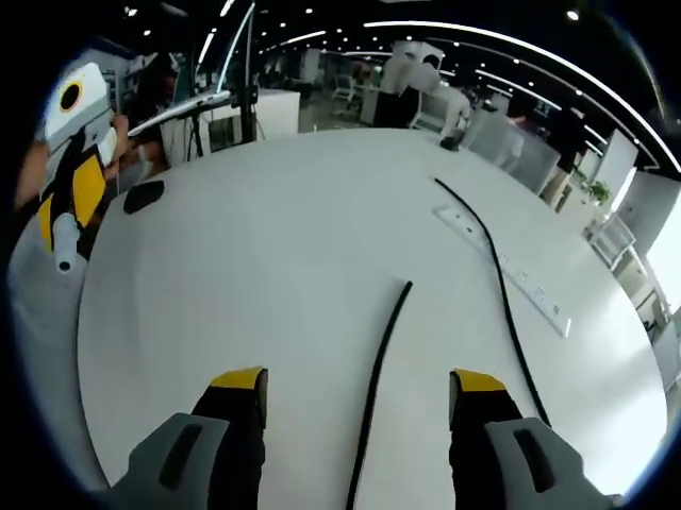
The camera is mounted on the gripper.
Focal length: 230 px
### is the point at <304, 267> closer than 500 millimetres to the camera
Yes.

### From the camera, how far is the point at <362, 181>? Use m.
Along the camera's viewing axis, the point at <362, 181> is 0.384 metres out.

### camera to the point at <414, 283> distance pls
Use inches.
The z-distance from the camera to the point at <414, 283> is 9.5 inches.

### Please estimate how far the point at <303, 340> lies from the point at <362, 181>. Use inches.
distance from the point at <303, 340> to the point at <362, 181> is roughly 11.9 inches

